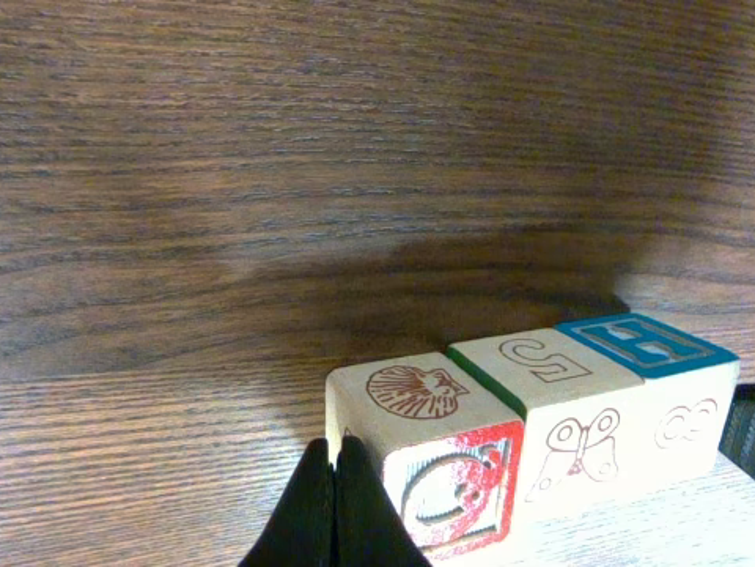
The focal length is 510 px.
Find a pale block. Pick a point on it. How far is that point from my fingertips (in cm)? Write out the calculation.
Where the fingertips would meet: pixel (334, 465), depth ≈ 9.5 cm
Pale block: pixel (441, 433), depth ≈ 9.1 cm
Ahead = object depth − fingertip depth = 9.1 − 9.5 = -0.4 cm
Right of the fingertips ≈ 1.9 cm
Down from the fingertips ≈ -0.7 cm
Distance = √(ahead² + right² + down²) = √((-0.4)² + 1.9² + (-0.7)²) = 2.1 cm
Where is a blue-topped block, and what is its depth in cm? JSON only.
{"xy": [655, 348], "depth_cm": 11.8}
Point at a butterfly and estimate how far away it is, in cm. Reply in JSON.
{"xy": [581, 443], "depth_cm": 10.3}
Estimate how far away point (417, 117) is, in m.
0.103
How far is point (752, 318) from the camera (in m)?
0.162
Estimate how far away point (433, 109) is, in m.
0.104
